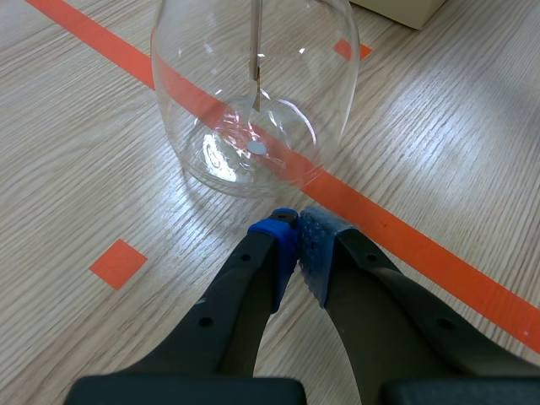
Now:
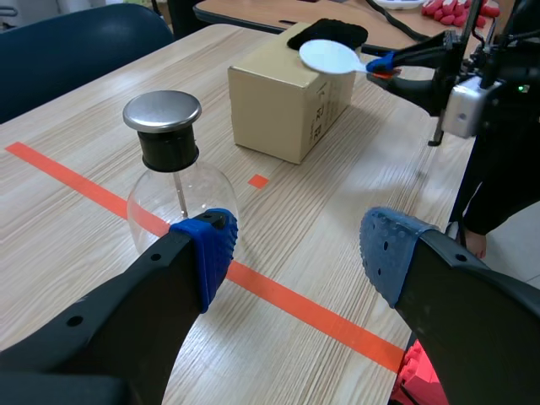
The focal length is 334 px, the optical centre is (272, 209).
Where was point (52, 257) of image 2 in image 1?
[30, 130]
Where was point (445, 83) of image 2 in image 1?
out of view
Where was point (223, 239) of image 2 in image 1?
on the gripper
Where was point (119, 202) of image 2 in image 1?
[138, 57]
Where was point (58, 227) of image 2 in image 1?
[41, 84]
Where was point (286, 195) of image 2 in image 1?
[400, 75]
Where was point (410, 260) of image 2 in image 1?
on the gripper
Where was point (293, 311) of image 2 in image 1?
[420, 266]
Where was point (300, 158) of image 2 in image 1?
[423, 21]
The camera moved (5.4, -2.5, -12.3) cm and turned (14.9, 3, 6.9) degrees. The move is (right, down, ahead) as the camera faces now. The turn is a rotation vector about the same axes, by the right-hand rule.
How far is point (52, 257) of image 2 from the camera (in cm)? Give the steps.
Same point in image 1: (30, 130)
Lens distortion: small
Corrected for the turn = (30, 130) rotated by (-14.9, -3, -6.9) degrees = (4, 248)
Shift in x = 4 - 52 = -48 px
Pixels from centre = 4 - 272 = -268 px
Depth = (focal length * move right - pixels from centre * move ahead) / shift = (334 * 5.4 - (-268) * (-12.3)) / (-48) = (1803.6 - 3296.4) / (-48) = -1492.8 / (-48) = 31.1 cm
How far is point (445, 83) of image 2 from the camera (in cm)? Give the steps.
Same point in image 1: out of view, so can't triangulate
Estimated depth ~ 32.4 cm
